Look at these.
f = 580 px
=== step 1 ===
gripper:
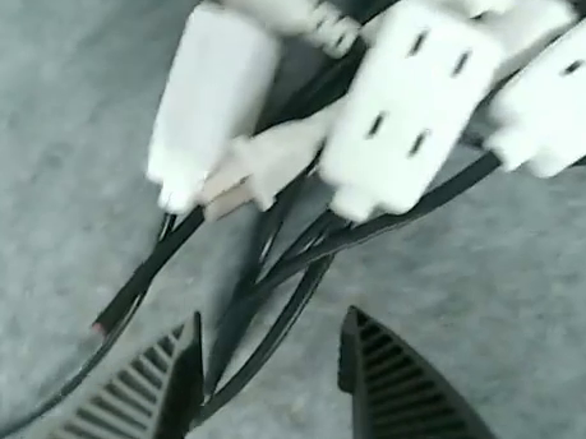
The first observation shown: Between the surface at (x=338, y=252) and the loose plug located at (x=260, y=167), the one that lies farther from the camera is the surface at (x=338, y=252).
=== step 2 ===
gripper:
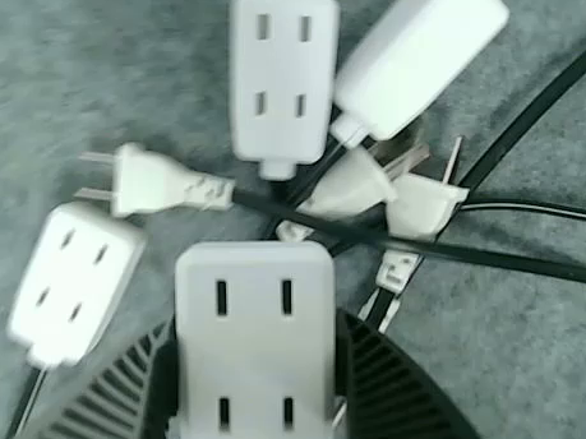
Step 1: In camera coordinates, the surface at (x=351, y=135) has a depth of 16.1cm.
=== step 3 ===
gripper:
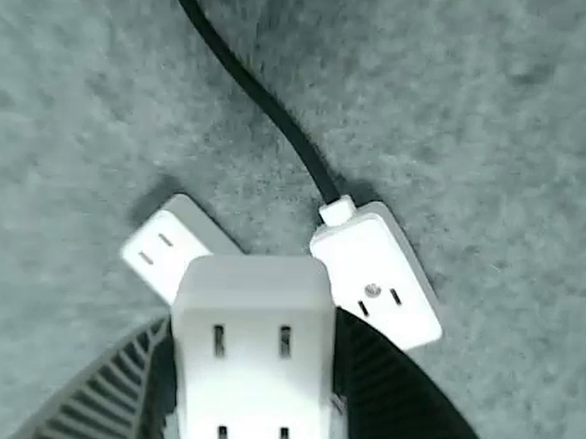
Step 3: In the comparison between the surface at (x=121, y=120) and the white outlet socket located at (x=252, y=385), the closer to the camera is the white outlet socket located at (x=252, y=385).
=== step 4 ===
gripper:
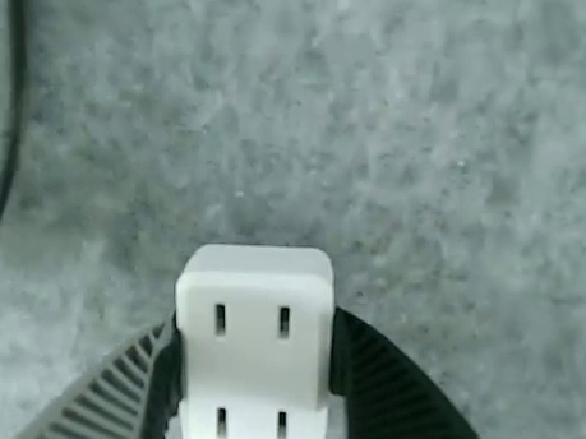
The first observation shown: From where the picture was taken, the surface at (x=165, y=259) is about 19.3cm away.
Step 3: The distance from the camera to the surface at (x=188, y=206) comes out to 21.4cm.
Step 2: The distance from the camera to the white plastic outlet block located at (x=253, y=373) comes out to 11.6cm.
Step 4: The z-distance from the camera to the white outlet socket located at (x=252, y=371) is 11.9cm.
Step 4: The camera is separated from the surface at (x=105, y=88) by 13.0cm.
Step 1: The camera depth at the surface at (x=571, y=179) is 18.3cm.
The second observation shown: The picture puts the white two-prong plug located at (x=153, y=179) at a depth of 18.9cm.
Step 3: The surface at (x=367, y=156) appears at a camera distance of 19.5cm.
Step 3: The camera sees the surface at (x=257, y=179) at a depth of 20.7cm.
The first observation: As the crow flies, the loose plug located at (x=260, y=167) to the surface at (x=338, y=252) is 4.4cm.
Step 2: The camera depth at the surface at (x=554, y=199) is 18.4cm.
